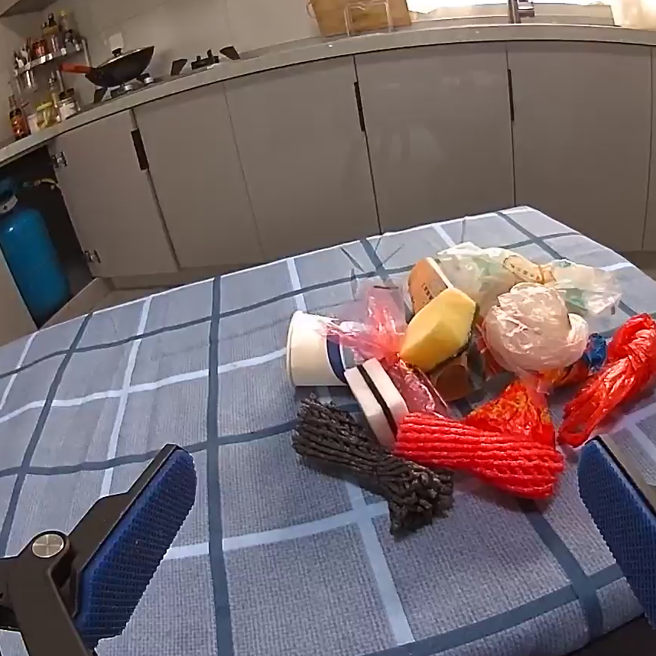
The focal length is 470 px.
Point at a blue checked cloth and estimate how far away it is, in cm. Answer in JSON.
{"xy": [287, 618], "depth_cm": 23.3}
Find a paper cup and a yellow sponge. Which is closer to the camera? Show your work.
Paper cup: pixel (317, 359), depth ≈ 37.6 cm
Yellow sponge: pixel (440, 329), depth ≈ 33.5 cm
Compare the depths: 33.5 < 37.6
Closer to the camera: yellow sponge
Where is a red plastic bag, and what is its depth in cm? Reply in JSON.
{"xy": [631, 366], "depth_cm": 32.1}
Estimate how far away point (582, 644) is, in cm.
20.8
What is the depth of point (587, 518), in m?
0.260
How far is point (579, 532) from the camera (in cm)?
25.3
